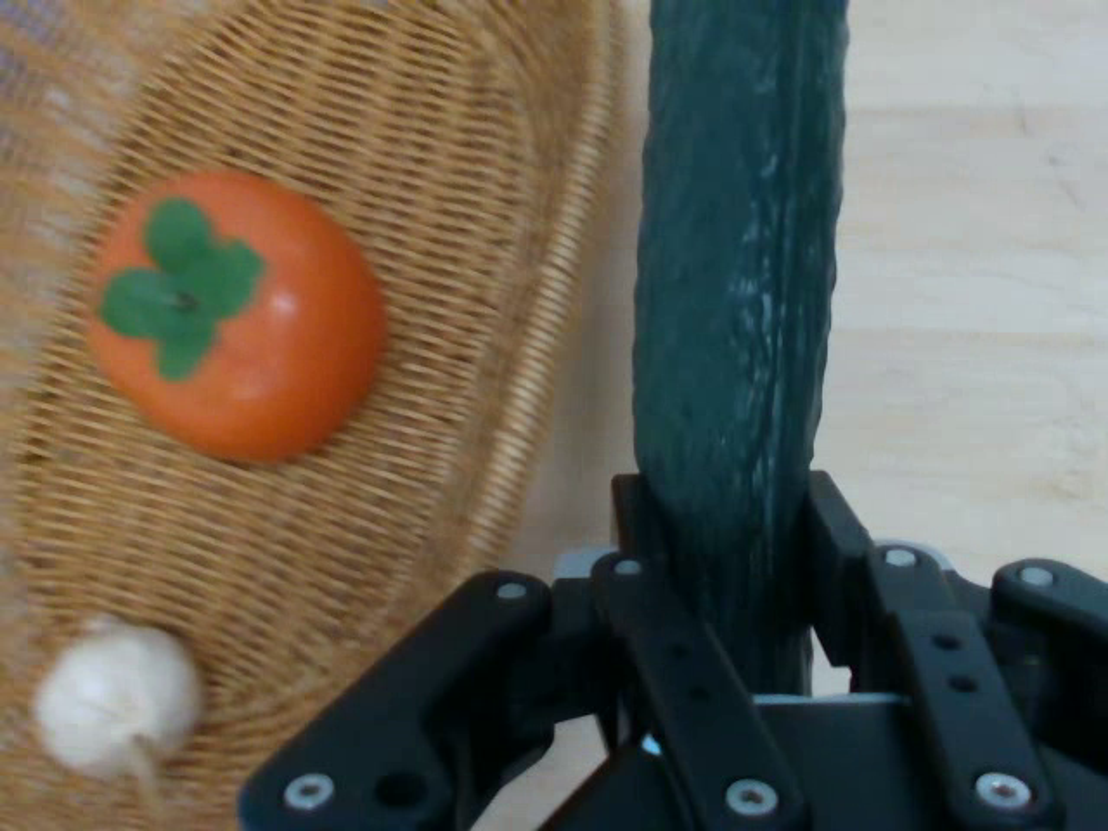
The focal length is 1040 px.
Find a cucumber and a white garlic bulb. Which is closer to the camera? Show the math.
Cucumber: pixel (736, 295), depth ≈ 16.6 cm
White garlic bulb: pixel (113, 696), depth ≈ 31.6 cm
Depths: 16.6 < 31.6
Closer to the camera: cucumber
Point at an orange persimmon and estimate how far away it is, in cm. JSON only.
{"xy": [236, 310], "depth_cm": 30.1}
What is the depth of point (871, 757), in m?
0.11
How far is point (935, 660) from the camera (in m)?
0.12
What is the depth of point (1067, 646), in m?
0.14
